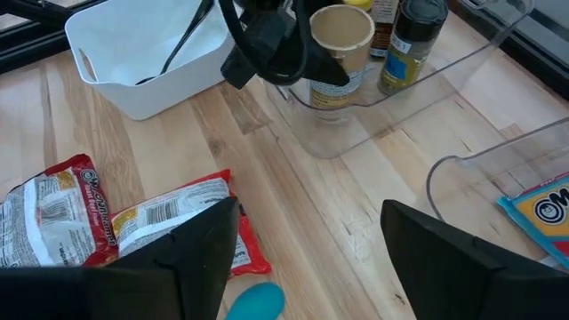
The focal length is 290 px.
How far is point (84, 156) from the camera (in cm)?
33.6
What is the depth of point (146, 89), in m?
0.34
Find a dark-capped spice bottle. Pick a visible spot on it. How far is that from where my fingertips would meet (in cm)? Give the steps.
Where the fingertips would meet: pixel (312, 210), depth ≈ 10.9 cm
Dark-capped spice bottle: pixel (423, 13), depth ≈ 27.0 cm
Forward = object depth - fingertip depth = 27.0 - 10.9 = 16.1 cm
Right of the fingertips ≈ 12.1 cm
Down from the fingertips ≈ -15.8 cm
Distance = √(forward² + right² + down²) = √(16.1² + 12.1² + (-15.8)²) = 25.6 cm
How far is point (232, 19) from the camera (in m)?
0.17
